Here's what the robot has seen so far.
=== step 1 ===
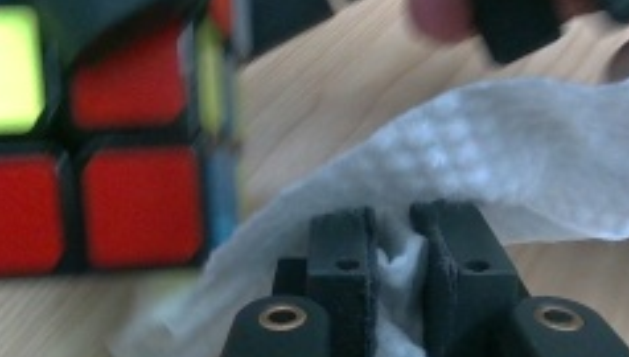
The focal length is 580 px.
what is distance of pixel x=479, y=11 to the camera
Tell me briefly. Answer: I'd estimate 0.111 m.
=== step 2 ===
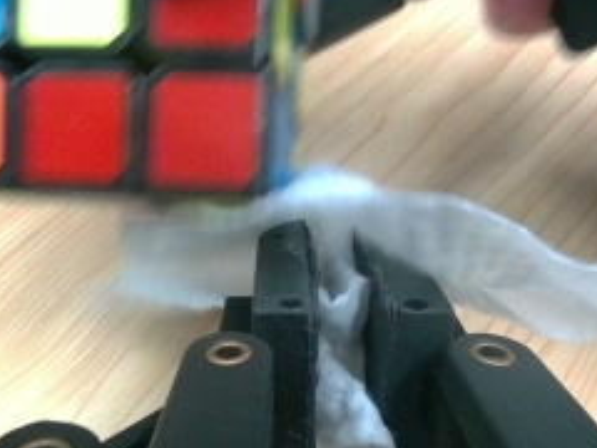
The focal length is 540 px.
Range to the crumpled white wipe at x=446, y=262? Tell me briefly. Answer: The crumpled white wipe at x=446, y=262 sits about 0.107 m away.
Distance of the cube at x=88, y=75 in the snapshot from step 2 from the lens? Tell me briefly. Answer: 0.075 m.
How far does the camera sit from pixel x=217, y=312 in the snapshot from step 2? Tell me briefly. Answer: Around 0.141 m.
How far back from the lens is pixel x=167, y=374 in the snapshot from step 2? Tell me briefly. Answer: Roughly 0.133 m from the viewpoint.
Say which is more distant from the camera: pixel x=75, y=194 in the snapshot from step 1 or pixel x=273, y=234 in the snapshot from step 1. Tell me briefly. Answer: Pixel x=273, y=234 in the snapshot from step 1, it's more distant.
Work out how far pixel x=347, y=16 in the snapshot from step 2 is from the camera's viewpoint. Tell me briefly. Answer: The camera is 0.131 m from pixel x=347, y=16 in the snapshot from step 2.
